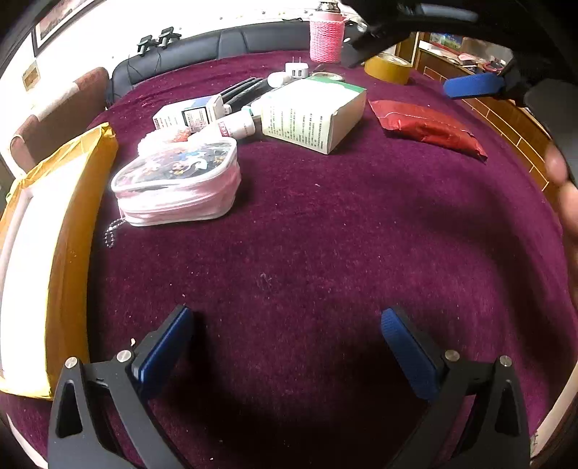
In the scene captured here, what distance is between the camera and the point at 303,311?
100mm

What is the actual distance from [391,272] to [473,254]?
0.239 ft

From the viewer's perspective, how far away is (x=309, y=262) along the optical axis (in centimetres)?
11.4

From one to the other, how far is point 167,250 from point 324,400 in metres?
0.116

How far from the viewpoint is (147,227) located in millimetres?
128

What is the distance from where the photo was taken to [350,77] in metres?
0.301

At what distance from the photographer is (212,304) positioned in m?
0.102

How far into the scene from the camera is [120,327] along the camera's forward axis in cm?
9.2

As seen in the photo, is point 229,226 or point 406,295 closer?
point 406,295

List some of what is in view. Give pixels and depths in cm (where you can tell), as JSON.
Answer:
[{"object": "green-and-white box", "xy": [314, 115]}, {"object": "red packet", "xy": [430, 126], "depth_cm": 17.9}, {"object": "pink cartoon pouch", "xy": [176, 188]}, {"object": "yellow-edged open box", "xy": [64, 252]}]

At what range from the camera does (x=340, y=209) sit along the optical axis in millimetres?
133

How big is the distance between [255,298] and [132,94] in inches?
23.04

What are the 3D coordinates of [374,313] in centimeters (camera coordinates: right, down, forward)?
(4.2, 3.4, 9.8)

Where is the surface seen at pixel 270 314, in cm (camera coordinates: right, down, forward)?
(-0.8, 3.4, 10.0)

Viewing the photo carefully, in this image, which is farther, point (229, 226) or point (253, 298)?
point (229, 226)

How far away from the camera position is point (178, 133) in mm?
168

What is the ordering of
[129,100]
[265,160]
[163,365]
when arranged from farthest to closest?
[129,100] → [265,160] → [163,365]

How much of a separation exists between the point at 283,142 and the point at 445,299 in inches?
6.56
